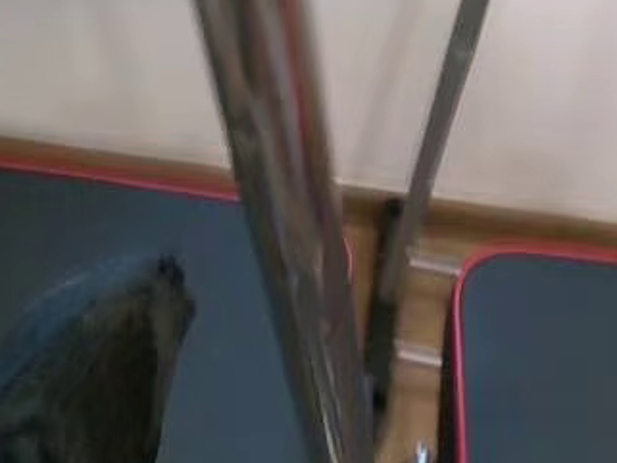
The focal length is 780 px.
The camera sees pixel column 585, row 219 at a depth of ninety-three centimetres.
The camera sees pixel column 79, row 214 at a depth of thirty-six centimetres.
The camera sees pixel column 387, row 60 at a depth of seventy-seven centimetres.
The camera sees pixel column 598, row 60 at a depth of seventy-three centimetres.
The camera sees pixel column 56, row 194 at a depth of thirty-seven centimetres.
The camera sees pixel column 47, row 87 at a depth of eighty-seven centimetres.
